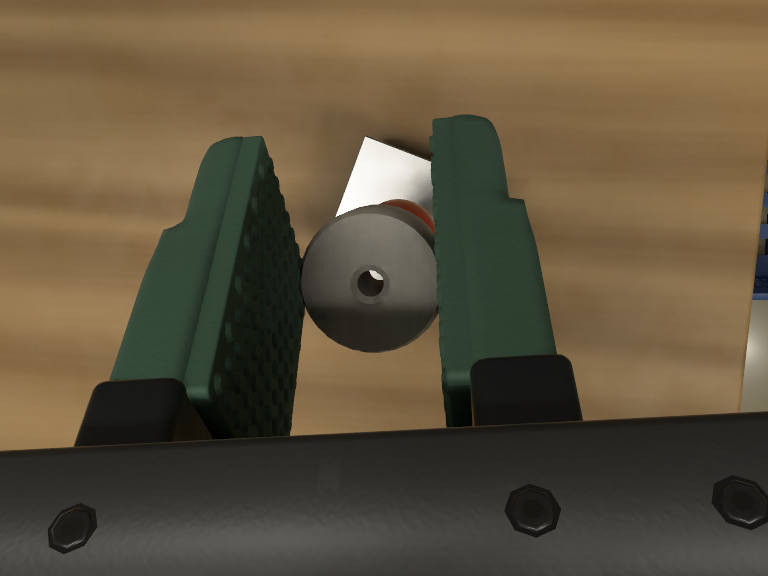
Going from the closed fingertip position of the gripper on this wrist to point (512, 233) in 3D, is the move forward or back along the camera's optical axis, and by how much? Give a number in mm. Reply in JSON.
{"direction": "back", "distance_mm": 37}

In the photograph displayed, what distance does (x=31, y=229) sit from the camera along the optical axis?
33.4 cm

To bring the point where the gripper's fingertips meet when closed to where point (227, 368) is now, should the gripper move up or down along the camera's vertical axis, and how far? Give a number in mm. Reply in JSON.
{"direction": "down", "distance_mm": 26}

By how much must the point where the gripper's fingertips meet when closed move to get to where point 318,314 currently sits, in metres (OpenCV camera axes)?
(-0.009, 0.020, 0.004)

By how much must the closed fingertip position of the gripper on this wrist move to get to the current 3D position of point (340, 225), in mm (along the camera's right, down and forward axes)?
(-4, 3, 1)

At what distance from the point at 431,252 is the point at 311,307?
0.026 meters

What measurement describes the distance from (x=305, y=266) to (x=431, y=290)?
0.025m

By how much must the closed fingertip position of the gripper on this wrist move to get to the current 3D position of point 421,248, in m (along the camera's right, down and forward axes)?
(0.011, 0.008, 0.000)

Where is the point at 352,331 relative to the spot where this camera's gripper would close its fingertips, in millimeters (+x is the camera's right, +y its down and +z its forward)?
(-2, 23, 4)

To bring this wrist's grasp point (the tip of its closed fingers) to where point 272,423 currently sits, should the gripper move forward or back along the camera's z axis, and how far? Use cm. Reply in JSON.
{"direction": "back", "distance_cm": 2.0}

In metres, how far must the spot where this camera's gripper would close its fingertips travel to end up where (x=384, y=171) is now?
0.153

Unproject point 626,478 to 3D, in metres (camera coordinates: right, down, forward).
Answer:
(0.022, 0.017, 0.062)

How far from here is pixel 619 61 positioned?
0.300 meters

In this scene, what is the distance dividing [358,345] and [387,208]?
0.091 feet

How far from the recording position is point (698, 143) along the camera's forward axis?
303mm

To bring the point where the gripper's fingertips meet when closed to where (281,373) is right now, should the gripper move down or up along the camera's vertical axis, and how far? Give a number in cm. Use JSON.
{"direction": "down", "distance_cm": 3.0}

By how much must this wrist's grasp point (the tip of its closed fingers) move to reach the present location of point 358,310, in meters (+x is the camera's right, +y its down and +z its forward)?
(-0.001, 0.019, 0.003)

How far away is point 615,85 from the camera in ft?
0.990

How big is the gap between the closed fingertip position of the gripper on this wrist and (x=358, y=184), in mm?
154

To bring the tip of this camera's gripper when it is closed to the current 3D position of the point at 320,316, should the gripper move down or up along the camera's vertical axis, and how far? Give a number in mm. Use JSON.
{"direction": "down", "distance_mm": 21}
